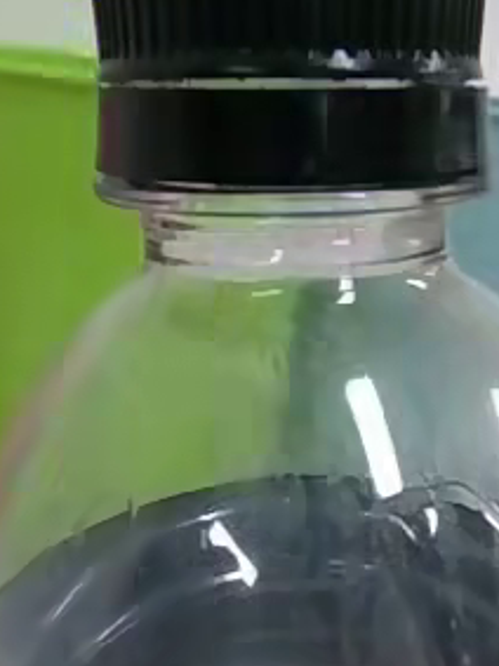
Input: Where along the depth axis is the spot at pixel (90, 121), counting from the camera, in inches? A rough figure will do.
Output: 12 in.
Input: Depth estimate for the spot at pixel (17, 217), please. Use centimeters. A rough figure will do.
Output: 32 cm.
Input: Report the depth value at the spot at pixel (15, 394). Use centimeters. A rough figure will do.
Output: 35 cm.
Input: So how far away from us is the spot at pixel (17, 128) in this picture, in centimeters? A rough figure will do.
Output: 31 cm.
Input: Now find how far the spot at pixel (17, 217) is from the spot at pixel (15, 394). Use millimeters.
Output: 65 mm.
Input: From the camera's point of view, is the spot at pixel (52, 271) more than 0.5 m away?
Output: No.
